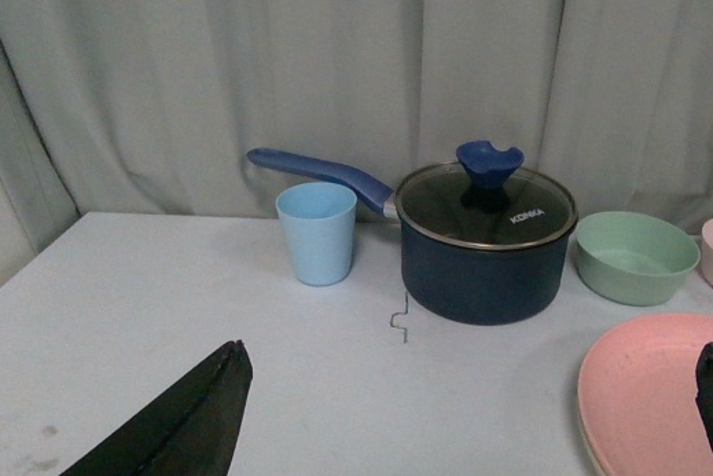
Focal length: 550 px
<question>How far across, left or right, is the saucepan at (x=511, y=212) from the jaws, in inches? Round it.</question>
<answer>Best guess: 3 in to the right.</answer>
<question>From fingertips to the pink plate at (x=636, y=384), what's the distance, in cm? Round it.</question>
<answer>38 cm from the fingertips.</answer>
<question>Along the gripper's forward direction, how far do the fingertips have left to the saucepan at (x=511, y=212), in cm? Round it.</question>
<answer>Roughly 36 cm.</answer>
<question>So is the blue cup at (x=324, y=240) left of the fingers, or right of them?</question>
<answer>The answer is left.</answer>
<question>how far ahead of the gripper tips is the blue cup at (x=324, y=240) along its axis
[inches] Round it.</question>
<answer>The blue cup at (x=324, y=240): 14 in.</answer>
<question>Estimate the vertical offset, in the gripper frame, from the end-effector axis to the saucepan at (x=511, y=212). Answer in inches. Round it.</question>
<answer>The up/down offset of the saucepan at (x=511, y=212) from the tool axis, in gripper coordinates, is 6 in down.</answer>
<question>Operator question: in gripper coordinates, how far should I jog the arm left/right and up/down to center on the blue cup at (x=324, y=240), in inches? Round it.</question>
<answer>It's 4 in to the left and 8 in down.</answer>
